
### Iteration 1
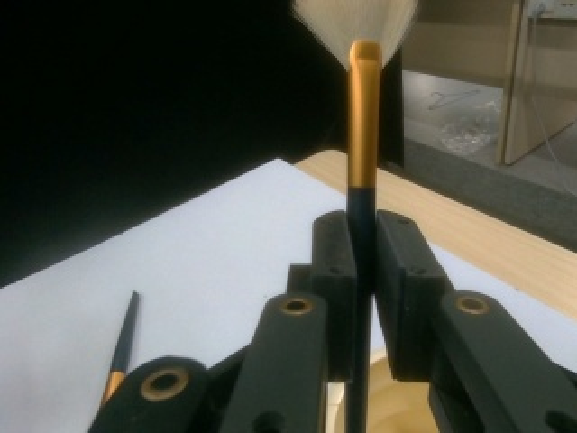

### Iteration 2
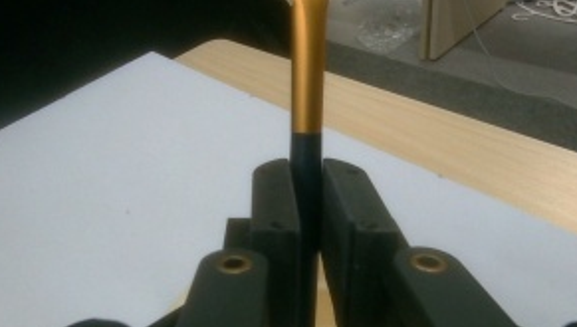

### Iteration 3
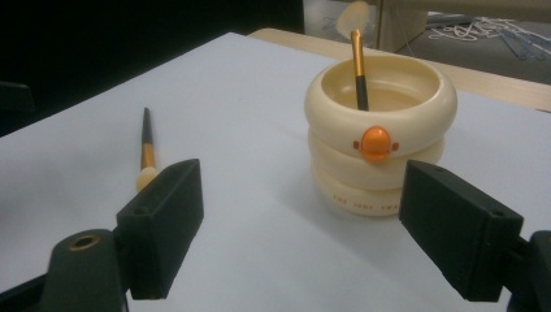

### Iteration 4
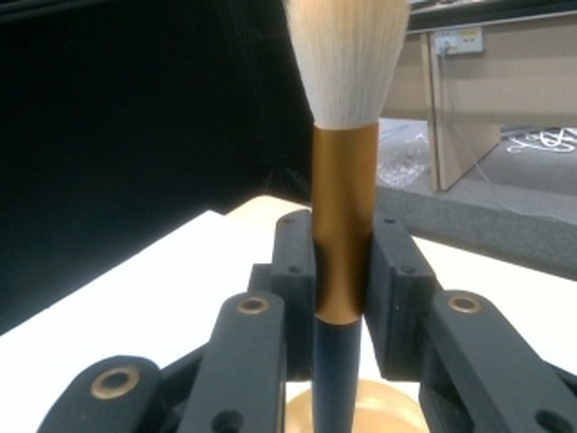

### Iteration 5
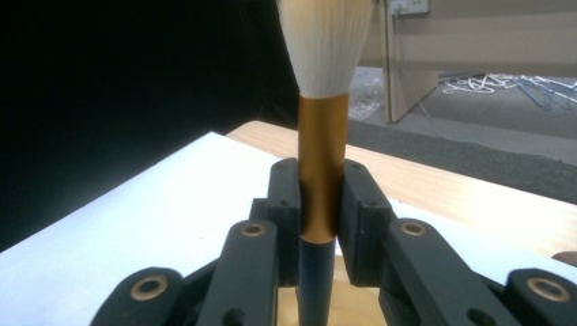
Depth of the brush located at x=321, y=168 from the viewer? 90 mm.
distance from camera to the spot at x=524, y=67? 1216 mm.
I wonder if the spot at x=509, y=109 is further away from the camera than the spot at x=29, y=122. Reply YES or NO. YES.
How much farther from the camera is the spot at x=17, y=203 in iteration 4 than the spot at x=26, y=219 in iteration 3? 669 mm.
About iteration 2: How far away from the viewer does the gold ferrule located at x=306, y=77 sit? 89 mm.
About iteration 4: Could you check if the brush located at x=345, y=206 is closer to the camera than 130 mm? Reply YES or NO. YES.
